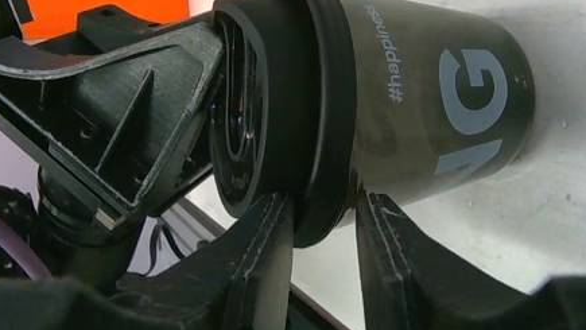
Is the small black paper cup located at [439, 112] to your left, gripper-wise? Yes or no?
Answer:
No.
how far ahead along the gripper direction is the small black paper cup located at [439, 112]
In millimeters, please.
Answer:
About 23 mm.
